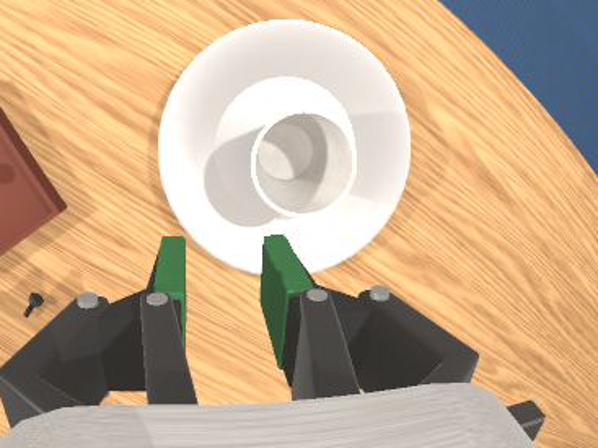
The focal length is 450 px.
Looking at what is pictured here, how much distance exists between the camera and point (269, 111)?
36.3 centimetres

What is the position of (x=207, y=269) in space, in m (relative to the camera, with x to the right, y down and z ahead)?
(-0.081, 0.041, 0.394)

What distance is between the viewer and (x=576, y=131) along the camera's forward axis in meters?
1.491

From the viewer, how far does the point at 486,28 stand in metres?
1.304

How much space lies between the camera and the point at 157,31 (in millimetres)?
328

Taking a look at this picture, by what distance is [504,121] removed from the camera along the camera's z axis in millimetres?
421

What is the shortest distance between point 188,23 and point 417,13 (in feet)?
0.683

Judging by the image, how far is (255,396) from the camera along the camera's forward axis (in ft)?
1.456

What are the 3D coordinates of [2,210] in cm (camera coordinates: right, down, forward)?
(-26.1, -0.9, 33.4)

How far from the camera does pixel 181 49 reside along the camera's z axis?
33.7 cm

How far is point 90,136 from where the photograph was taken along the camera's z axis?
1.111 feet
